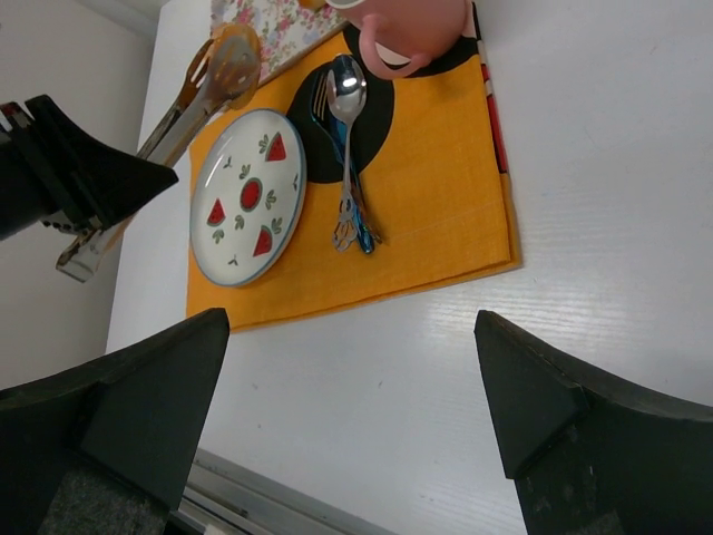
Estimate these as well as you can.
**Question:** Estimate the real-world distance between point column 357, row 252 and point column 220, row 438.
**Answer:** 10.6 in

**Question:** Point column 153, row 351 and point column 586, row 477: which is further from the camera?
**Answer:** point column 153, row 351

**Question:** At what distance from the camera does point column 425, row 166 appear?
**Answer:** 14.2 in

